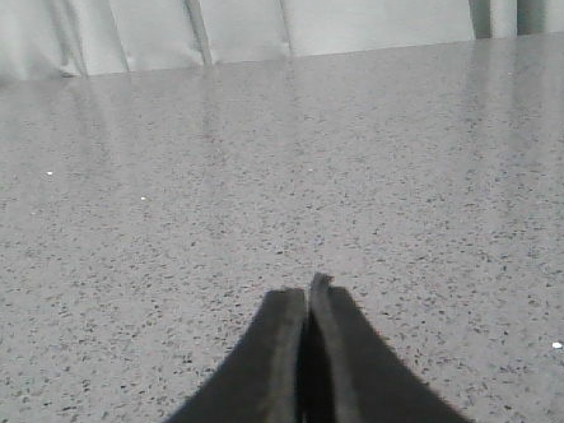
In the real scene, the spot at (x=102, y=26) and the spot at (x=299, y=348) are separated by 65.0 centimeters, point to point.
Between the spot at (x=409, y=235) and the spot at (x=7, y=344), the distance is 18.5 centimeters.
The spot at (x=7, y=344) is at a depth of 26.8 centimeters.
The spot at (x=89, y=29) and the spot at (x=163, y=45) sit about 8.3 centimeters from each other.
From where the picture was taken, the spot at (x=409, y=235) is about 30.4 centimeters away.
